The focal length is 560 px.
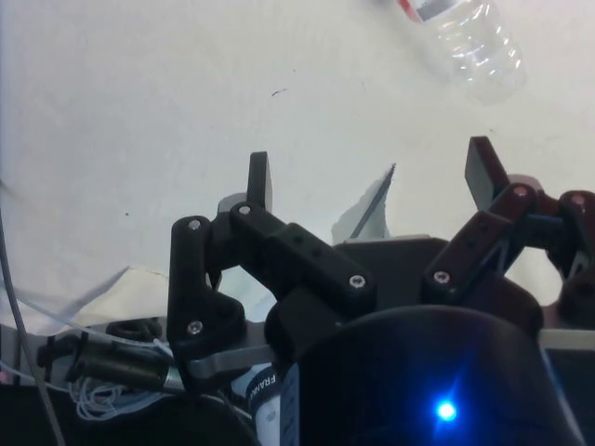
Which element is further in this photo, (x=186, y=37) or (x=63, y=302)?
(x=63, y=302)

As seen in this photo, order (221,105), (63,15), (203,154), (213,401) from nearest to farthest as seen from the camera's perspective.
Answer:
(63,15) → (221,105) → (203,154) → (213,401)

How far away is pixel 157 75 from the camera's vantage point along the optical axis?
48.7 cm

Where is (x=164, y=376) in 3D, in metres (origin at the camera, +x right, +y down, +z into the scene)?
(-0.183, 0.196, 0.773)

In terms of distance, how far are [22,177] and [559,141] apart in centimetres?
54.3

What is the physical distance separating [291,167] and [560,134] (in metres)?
0.282

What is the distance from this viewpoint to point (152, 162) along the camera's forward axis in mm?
552

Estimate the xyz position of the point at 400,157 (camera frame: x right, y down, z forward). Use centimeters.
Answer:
(10.5, -7.8, 58.8)

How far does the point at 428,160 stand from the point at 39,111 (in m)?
0.376

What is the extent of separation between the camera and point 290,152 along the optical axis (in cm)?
56.5

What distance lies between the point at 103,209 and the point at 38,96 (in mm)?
140

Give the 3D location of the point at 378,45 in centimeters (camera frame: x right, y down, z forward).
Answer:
(6.9, -16.2, 49.2)

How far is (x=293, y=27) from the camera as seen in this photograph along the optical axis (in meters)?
0.470

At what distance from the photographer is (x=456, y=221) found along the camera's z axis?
26.53 inches

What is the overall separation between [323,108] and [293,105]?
0.029m

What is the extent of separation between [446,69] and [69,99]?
13.22 inches

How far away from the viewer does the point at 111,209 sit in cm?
59.1

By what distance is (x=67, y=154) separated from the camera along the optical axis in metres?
0.534

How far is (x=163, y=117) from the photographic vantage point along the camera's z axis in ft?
1.697

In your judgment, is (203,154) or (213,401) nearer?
(203,154)

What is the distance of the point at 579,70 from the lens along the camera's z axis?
538 millimetres

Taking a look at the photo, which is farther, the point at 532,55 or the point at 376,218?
the point at 376,218

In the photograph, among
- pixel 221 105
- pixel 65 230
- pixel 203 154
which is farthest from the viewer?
pixel 65 230
